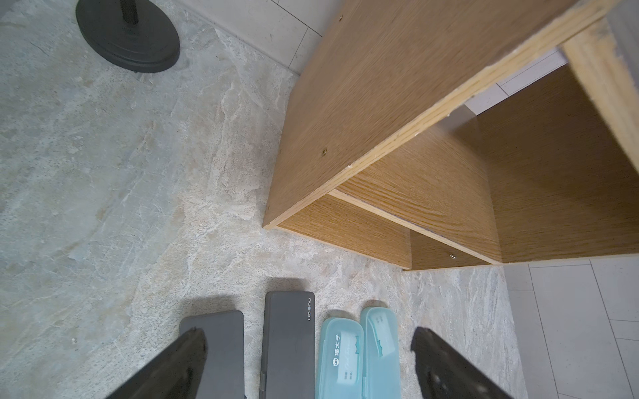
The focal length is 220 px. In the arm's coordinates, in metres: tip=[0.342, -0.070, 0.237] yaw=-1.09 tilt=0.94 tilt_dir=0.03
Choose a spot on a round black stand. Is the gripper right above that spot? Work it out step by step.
Round black stand: pixel (127, 34)
Where the gripper would land: (222, 310)
Error right in the image ~ -0.157 m
Error up in the image ~ 0.317 m
Image right, in the arm's axes = (cos(yaw), sin(yaw)) = (cos(-1.09), sin(-1.09)) = (0.462, -0.887)
Image up, in the arm's axes = (-sin(yaw), cos(yaw)) = (0.887, 0.462)
Move = error right * image right + error up * image up = -0.157 * (0.462, -0.887) + 0.317 * (0.887, 0.462) = (0.209, 0.286) m
New position = tip + move = (0.342, -0.070) + (0.209, 0.286) = (0.551, 0.216) m
Length of the move = sqrt(0.209**2 + 0.286**2) = 0.354 m
Lined up (within 0.02 m)? 0.354 >= 0.02, so no
